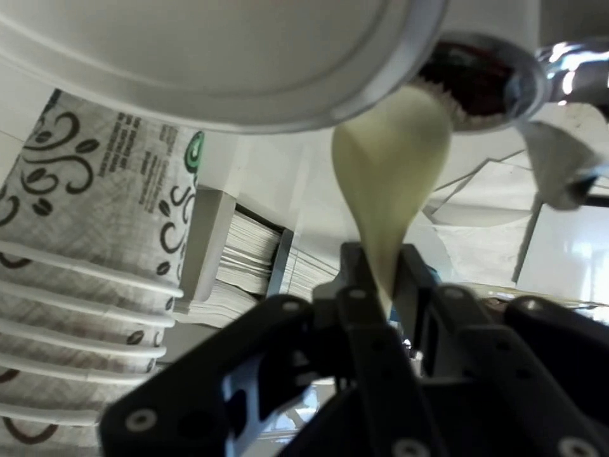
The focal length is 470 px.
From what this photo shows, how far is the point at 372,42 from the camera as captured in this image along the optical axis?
0.360ft

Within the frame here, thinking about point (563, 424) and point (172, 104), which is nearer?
point (563, 424)

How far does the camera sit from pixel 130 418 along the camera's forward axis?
8.2 cm

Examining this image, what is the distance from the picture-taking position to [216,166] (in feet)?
1.265

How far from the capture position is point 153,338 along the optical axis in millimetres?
188

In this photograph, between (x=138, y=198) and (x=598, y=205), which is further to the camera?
(x=598, y=205)

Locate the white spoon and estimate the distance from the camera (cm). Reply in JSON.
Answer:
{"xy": [391, 152], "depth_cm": 15.3}

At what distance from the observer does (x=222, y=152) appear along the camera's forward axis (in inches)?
13.66

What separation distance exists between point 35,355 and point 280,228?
0.405m

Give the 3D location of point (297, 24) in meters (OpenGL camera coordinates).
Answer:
(-0.002, 0.059, -0.134)

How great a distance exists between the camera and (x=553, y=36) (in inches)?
6.28

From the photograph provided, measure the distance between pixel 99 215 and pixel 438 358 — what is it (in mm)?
126

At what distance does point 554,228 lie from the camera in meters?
0.322

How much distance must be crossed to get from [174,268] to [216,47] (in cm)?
9.3

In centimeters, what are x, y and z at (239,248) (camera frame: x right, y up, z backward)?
(-7.0, -2.2, -49.9)

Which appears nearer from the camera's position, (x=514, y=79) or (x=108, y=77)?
(x=514, y=79)

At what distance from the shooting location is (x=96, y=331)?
0.165 meters

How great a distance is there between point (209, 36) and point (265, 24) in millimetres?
21
